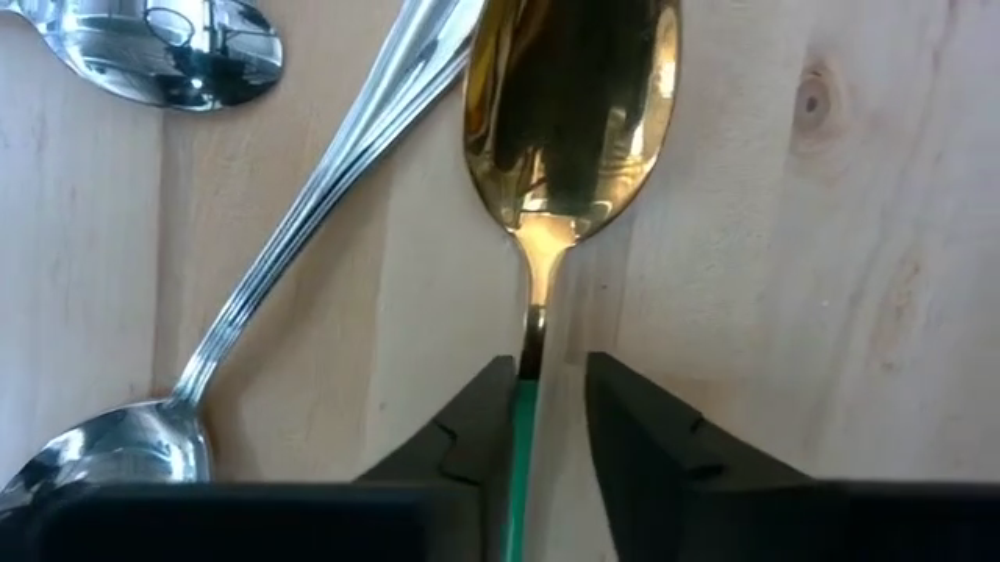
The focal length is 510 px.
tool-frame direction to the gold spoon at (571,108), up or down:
up
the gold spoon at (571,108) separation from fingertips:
55 mm
